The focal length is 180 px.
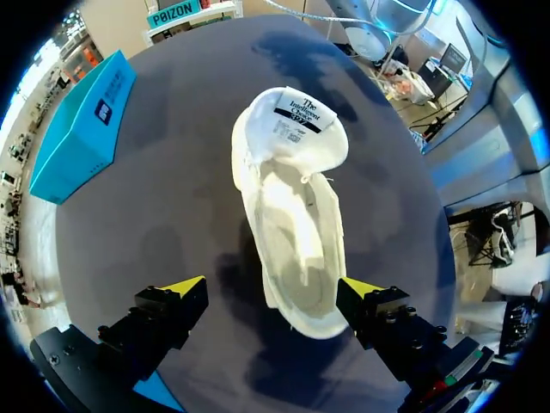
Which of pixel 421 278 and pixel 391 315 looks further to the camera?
pixel 421 278

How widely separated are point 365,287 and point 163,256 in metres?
0.261

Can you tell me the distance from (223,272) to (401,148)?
1.283 feet

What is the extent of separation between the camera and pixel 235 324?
0.698ft

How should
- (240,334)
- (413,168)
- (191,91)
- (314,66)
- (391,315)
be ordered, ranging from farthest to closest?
(314,66)
(191,91)
(413,168)
(240,334)
(391,315)

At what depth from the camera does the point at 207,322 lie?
0.694 ft

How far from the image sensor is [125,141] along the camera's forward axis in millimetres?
274

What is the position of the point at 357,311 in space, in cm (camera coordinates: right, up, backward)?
(4.0, -4.7, -7.0)

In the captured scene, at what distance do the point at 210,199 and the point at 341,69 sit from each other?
439 millimetres

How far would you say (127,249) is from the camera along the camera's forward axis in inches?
9.00

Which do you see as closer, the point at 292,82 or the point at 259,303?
the point at 259,303

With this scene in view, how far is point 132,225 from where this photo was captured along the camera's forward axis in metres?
0.238

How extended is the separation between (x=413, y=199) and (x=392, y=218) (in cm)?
7.3

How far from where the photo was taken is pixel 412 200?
0.260m

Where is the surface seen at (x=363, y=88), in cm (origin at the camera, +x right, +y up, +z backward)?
(21.4, 29.0, -31.9)

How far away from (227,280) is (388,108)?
0.468 meters

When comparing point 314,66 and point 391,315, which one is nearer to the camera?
point 391,315

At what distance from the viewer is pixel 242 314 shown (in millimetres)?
217

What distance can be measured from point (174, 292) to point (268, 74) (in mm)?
418

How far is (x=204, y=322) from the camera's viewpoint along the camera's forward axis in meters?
0.211

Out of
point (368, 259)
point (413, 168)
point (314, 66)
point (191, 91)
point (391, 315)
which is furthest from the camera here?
point (314, 66)

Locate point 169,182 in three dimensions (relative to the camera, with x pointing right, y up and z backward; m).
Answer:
(-0.166, 0.045, -0.256)

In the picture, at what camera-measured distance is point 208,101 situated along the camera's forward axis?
0.294m
